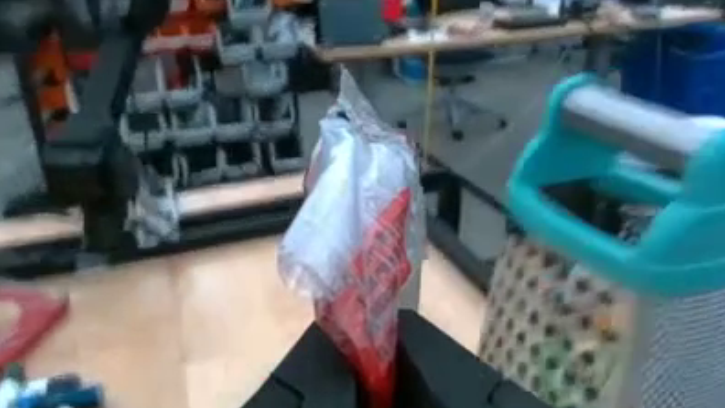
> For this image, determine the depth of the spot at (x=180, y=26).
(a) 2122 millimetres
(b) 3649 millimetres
(a) 2122 millimetres
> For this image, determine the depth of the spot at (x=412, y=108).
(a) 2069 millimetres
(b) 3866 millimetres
(b) 3866 millimetres
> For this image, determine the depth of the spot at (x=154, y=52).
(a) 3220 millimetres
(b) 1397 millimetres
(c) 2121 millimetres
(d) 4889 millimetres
(c) 2121 millimetres
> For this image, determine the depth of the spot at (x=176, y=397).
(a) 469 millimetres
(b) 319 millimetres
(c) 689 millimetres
(a) 469 millimetres
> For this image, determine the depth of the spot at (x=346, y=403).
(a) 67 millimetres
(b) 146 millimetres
(a) 67 millimetres
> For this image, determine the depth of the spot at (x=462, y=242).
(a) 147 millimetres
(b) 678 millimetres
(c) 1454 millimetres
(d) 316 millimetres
(b) 678 millimetres
